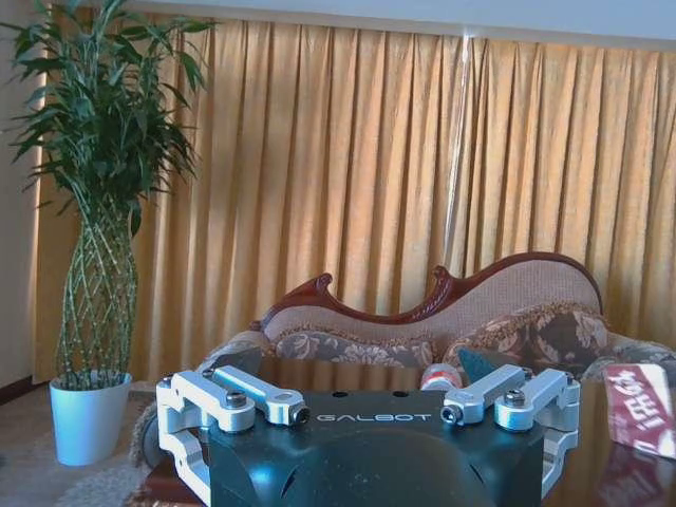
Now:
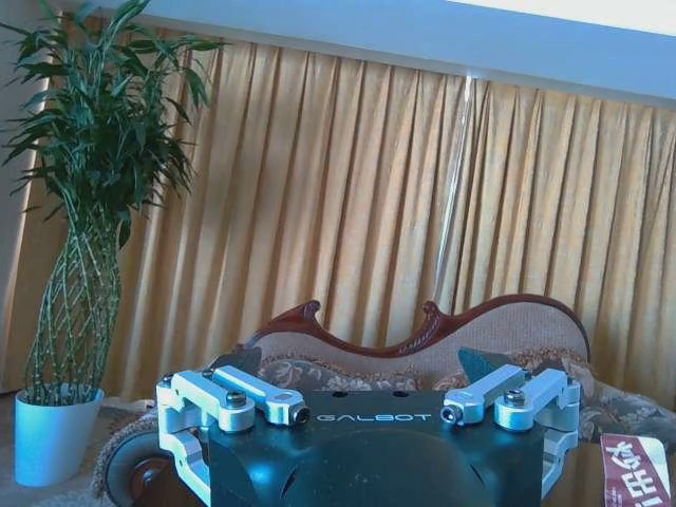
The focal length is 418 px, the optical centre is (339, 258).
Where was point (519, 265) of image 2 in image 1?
[527, 225]
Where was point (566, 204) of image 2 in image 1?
[572, 159]
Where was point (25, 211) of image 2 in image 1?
[38, 207]
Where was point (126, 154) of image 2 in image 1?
[129, 143]
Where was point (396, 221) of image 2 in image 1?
[401, 190]
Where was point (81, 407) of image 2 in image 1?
[112, 390]
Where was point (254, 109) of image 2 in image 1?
[251, 88]
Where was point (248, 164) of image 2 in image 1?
[250, 144]
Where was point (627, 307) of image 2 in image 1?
[639, 259]
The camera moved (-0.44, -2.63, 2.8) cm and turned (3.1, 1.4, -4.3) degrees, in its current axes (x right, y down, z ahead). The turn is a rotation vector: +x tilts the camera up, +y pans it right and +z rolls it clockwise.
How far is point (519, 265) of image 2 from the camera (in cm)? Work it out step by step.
In image 1: (527, 225)
Lens distortion: small
Corrected for the turn = (527, 225) rotated by (-3.1, -1.4, 4.3) degrees = (516, 262)
Parallax in x = 516 - 519 = -3 px, too small to triangulate
Depth: about 259.4 cm
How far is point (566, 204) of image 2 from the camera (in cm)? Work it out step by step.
In image 1: (572, 159)
Lens distortion: small
Corrected for the turn = (572, 159) rotated by (-3.1, -1.4, 4.3) degrees = (562, 201)
Parallax in x = 562 - 566 = -4 px, too small to triangulate
Depth: about 260.9 cm
